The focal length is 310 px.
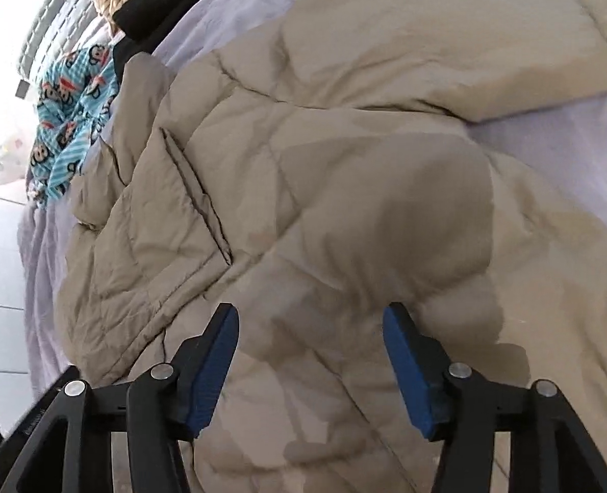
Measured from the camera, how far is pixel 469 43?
0.302ft

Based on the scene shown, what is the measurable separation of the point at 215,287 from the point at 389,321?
111mm

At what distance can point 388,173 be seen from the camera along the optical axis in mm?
113

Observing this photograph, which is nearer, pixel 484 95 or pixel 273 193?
pixel 484 95

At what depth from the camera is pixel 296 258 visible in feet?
0.460

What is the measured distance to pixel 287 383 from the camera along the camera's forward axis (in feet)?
0.448

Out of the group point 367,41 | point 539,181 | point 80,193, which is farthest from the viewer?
point 80,193

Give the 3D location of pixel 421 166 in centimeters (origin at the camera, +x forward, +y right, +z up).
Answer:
(10.5, 4.2, 2.9)

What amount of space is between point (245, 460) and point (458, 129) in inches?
7.37

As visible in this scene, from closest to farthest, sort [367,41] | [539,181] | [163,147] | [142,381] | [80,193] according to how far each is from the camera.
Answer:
[142,381] < [539,181] < [367,41] < [163,147] < [80,193]

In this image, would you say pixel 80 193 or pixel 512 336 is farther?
pixel 80 193

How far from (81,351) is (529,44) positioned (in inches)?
17.37

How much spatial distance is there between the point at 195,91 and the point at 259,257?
144 millimetres

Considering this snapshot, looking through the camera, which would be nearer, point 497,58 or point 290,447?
point 497,58

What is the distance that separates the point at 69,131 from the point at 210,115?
57.6cm

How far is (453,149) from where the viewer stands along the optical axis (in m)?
0.099

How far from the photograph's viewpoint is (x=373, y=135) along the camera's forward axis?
4.67 inches

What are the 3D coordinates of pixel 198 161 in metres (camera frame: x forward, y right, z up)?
(0.202, -0.072, 0.057)

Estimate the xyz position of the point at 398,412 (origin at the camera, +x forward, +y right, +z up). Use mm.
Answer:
(106, 36, -65)

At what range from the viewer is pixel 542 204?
87mm

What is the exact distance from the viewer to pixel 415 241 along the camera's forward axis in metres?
0.108

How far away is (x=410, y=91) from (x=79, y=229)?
395 mm

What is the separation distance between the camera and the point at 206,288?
185 mm
